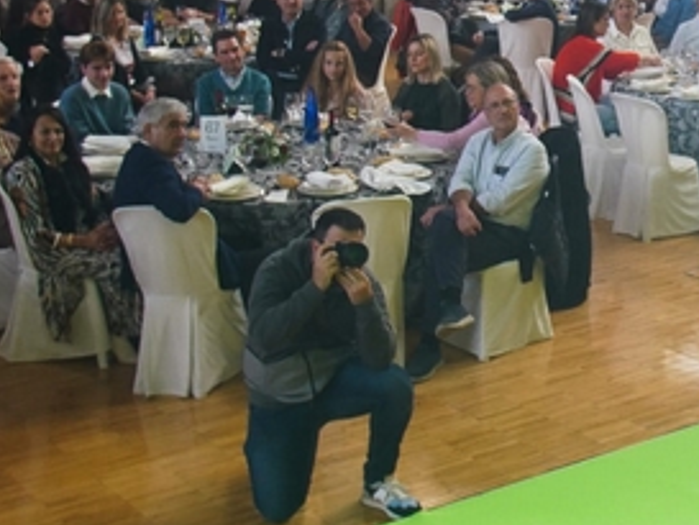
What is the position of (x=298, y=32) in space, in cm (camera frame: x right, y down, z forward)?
(-29, -133, 918)

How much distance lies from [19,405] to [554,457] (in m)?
2.00

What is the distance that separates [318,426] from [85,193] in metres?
1.99

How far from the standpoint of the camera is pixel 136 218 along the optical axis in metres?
5.76

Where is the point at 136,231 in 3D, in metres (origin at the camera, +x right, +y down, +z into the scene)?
(-0.76, -0.11, 5.79)

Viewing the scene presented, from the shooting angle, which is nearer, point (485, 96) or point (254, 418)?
point (254, 418)

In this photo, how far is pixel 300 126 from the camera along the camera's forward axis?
716cm

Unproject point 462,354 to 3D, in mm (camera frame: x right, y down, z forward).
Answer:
(453, 368, 6353)

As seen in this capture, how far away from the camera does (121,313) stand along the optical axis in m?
6.25

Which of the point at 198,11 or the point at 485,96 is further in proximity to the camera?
the point at 198,11

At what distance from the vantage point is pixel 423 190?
6.20 metres

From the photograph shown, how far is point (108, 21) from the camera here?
27.6 ft

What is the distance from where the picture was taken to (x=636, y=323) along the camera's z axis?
6619 mm

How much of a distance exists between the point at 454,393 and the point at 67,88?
2.72 metres

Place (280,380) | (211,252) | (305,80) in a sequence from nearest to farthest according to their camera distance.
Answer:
1. (280,380)
2. (211,252)
3. (305,80)

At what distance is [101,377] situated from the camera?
20.3 ft

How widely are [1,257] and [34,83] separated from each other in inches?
70.2

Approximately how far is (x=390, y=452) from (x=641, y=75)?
409cm

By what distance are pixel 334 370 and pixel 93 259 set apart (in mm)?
1746

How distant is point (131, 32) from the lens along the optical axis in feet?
30.8

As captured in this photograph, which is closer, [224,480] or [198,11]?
[224,480]

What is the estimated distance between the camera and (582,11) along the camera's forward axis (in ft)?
27.8

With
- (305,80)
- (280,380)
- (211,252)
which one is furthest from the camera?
(305,80)
